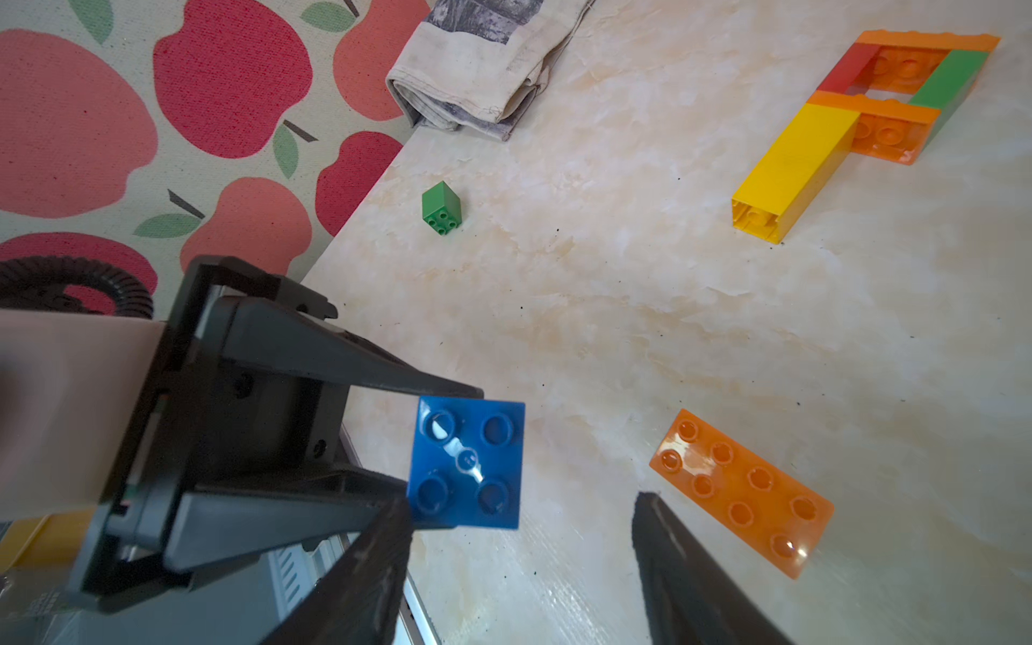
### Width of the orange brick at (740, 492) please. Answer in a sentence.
For the orange brick at (740, 492), the width is 3.2 cm.

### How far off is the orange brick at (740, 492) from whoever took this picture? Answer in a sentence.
The camera is separated from the orange brick at (740, 492) by 15.7 cm.

